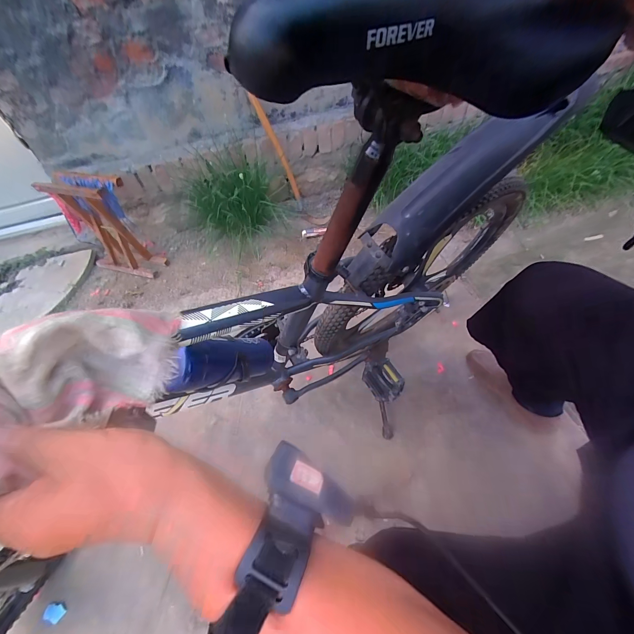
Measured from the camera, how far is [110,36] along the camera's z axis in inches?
35.41

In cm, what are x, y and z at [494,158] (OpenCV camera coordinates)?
(21.0, -18.8, 34.6)

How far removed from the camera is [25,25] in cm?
82.7

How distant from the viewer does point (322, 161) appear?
1313mm

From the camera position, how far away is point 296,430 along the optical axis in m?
0.766

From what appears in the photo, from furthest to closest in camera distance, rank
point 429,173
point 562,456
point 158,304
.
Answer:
point 158,304
point 562,456
point 429,173

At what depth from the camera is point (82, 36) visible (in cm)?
84.0

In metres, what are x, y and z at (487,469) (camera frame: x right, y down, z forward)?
(0.386, 0.346, 0.664)

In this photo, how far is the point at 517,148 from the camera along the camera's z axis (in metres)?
0.339

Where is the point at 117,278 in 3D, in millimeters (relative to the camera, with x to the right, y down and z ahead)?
(-803, -154, 1176)

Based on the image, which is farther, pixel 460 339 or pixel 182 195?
pixel 182 195

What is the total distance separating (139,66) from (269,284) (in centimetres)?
82.6

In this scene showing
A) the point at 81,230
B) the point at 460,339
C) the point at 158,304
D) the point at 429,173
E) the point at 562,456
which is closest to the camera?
the point at 429,173

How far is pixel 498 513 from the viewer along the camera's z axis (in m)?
0.593

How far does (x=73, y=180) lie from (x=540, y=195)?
1636mm

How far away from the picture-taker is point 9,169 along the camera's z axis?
47.41 inches

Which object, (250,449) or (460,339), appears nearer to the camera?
(250,449)

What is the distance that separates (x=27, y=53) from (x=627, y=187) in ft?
6.507

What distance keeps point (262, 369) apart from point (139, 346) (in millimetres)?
243

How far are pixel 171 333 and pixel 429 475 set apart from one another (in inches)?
26.01

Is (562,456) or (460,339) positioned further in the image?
(460,339)

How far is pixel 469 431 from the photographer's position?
0.729 m

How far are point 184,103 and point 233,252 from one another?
0.593 metres
